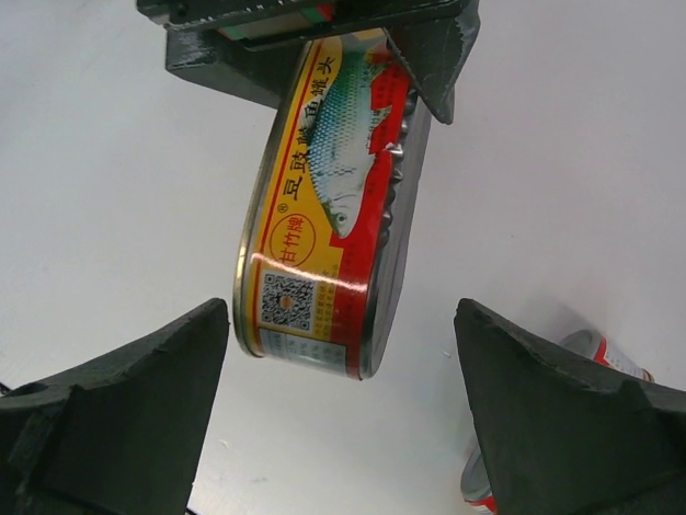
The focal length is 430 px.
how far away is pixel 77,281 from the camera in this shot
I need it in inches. 11.8
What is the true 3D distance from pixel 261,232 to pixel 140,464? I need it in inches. 2.7
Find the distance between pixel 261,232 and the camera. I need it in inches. 5.2
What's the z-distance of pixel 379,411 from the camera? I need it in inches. 11.9
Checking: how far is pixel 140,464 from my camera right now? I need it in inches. 3.4
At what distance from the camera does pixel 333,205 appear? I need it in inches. 5.2
